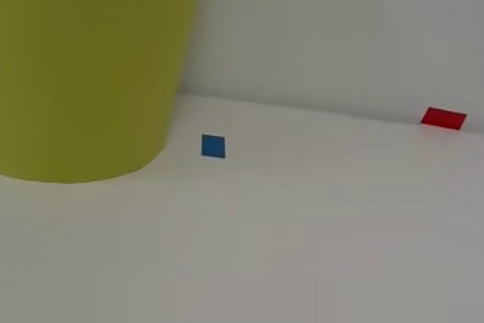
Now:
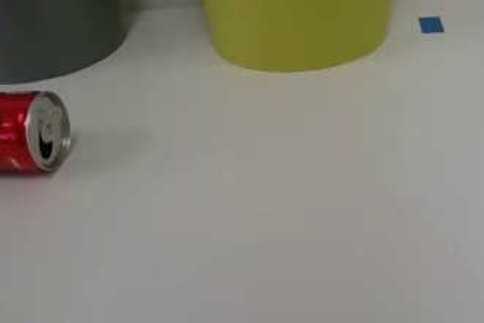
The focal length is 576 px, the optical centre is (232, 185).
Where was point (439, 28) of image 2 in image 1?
[221, 152]
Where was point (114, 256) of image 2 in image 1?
out of view
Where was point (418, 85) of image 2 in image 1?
[179, 225]
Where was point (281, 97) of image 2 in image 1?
[6, 214]
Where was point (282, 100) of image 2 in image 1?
[6, 219]
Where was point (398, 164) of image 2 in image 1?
out of view
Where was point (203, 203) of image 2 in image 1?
out of view
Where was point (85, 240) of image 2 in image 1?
out of view
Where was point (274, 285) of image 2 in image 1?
out of view
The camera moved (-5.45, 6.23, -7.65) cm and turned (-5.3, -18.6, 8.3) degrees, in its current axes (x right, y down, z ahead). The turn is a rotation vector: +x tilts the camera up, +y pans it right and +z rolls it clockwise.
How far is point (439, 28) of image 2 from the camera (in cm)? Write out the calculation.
Match in image 1: (221, 152)
Lens distortion: small
Corrected for the turn = (221, 152) rotated by (5.3, 18.6, -8.3) degrees = (405, 83)
Disparity in y = 83 - 28 = 55 px
Pixels from centre = 83 - 185 = -102 px
Depth = (focal length * move down - pixels from centre * move ahead) / disparity = (576 * 6.23 - (-102) * (-7.65)) / 55 = (3588.48 - 780.3) / 55 = 2808.18 / 55 = 51.1 cm
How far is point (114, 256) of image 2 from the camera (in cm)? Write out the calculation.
Match in image 1: out of view, so can't triangulate
Depth by eye ~ 31.1 cm
